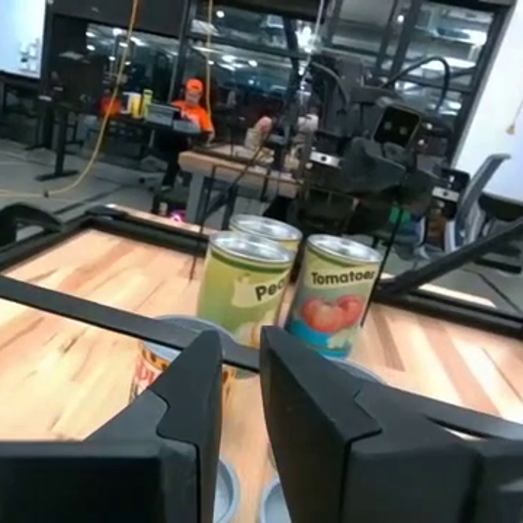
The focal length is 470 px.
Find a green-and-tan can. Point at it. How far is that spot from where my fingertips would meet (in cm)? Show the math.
Where the fingertips would meet: at (238, 348), depth ≈ 11.0 cm
Green-and-tan can: at (340, 269), depth ≈ 39.9 cm
Forward = object depth − fingertip depth = 39.9 − 11.0 = 28.9 cm
Right of the fingertips ≈ 11.3 cm
Down from the fingertips ≈ -1.6 cm
Total distance = √(forward² + right² + down²) = √(28.9² + 11.3² + (-1.6)²) = 31.1 cm
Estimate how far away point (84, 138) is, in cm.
481.5
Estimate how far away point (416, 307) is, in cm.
73.1
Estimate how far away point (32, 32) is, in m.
4.438
